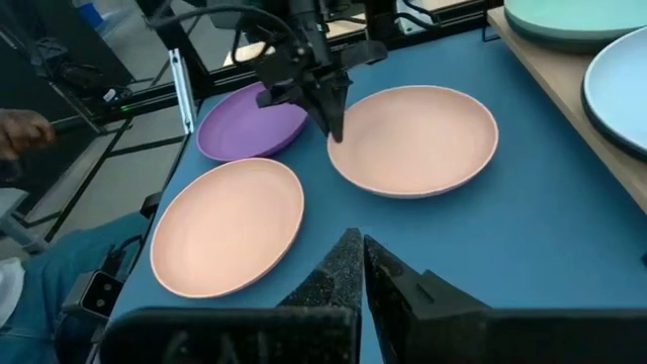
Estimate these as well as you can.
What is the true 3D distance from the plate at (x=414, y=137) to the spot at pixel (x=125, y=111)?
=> Approx. 24.3 in.
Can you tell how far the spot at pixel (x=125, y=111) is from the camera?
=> Approx. 27.3 in.
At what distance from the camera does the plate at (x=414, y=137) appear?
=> Approx. 16.2 in.
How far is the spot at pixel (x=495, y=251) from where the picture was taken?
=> Approx. 11.8 in.
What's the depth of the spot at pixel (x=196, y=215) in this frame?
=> Approx. 16.6 in.
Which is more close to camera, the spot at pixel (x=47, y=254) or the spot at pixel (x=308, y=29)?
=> The spot at pixel (x=308, y=29).
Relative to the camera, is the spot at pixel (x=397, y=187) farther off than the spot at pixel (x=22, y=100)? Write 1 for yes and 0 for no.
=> 0
